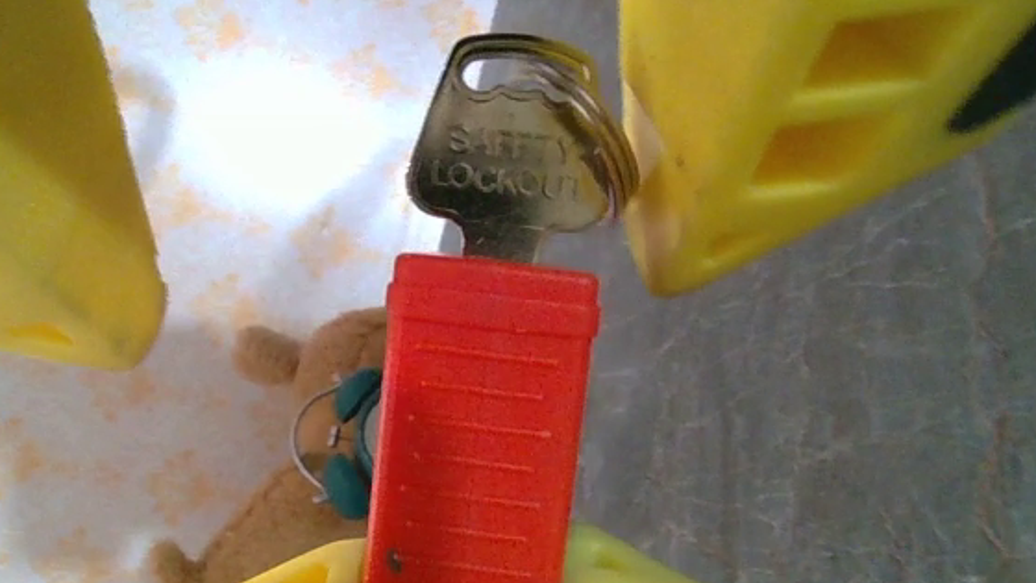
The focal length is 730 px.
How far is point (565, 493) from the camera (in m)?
0.07
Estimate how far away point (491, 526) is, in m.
0.07
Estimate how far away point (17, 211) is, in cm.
6.5
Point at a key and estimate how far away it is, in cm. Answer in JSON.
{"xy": [520, 160], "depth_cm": 8.4}
